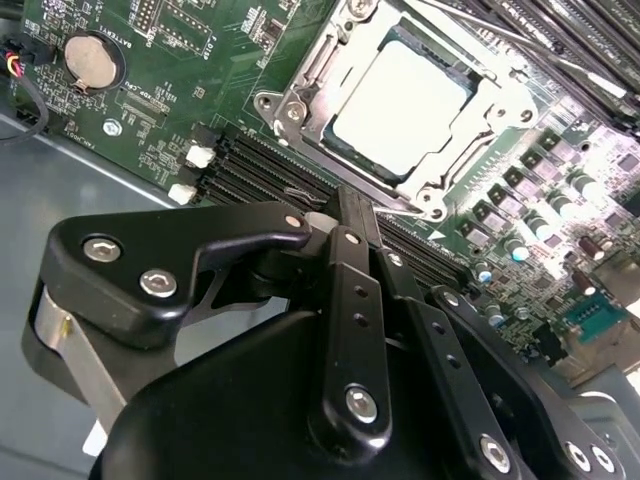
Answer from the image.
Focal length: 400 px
farther object (point (x=150, y=166) | point (x=232, y=59)):
point (x=150, y=166)
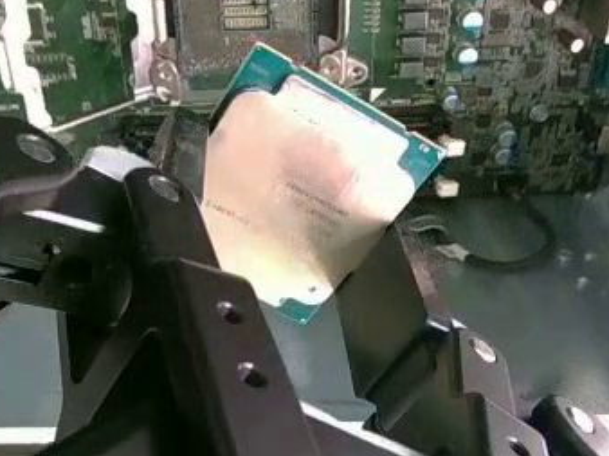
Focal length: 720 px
farther object (point (x=182, y=325) | the cpu at pixel (x=299, y=182)):
the cpu at pixel (x=299, y=182)
